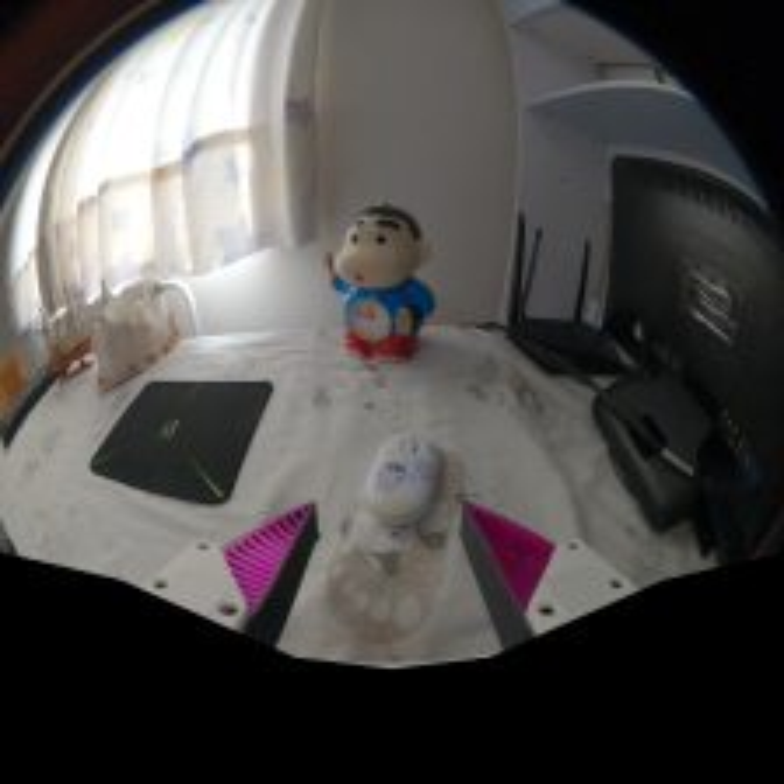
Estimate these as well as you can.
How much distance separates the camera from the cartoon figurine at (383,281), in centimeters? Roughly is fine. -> 37 centimeters
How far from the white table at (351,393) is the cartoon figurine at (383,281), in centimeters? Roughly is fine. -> 15 centimeters
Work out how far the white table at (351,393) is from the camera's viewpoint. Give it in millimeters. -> 388 millimeters
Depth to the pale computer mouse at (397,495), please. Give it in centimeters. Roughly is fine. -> 24 centimeters
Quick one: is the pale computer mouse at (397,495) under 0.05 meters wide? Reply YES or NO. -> NO
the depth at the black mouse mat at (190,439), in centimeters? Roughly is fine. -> 31 centimeters
